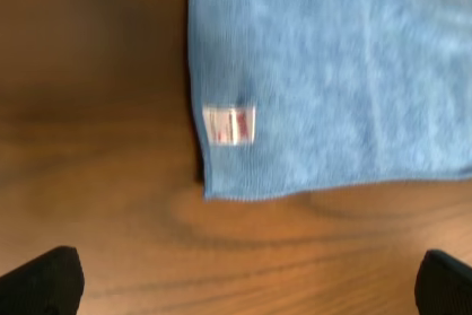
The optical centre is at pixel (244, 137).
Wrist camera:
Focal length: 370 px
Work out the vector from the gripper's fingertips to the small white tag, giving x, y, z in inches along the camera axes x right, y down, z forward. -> (-0.4, -1.7, 4.8)
